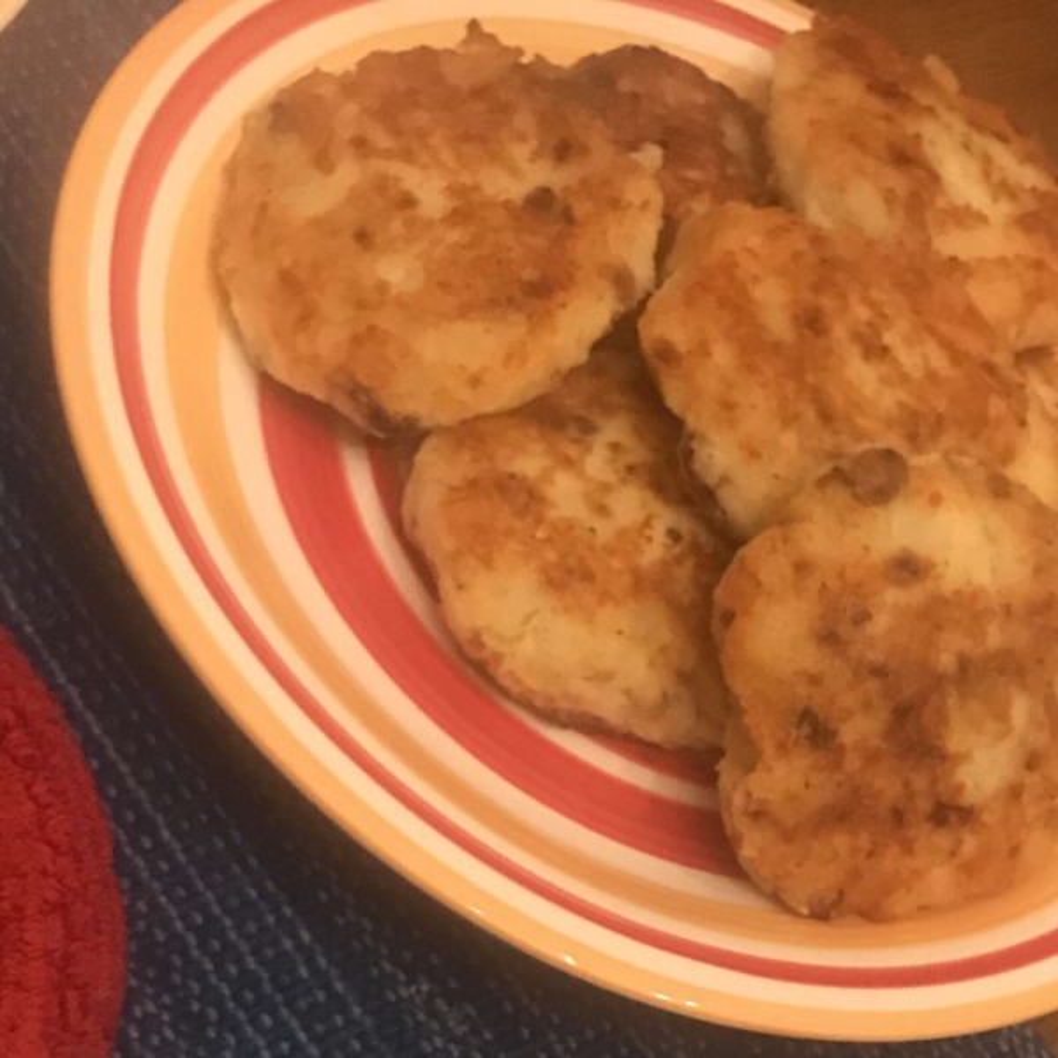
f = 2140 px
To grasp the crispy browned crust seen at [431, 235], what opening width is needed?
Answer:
3.4 inches
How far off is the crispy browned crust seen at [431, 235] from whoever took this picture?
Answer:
16.5 inches
